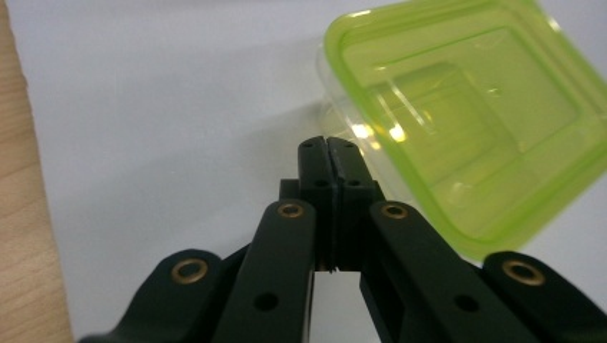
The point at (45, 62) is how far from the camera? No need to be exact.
13 cm
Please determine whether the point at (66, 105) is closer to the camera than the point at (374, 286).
nope
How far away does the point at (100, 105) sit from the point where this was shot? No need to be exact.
13 cm
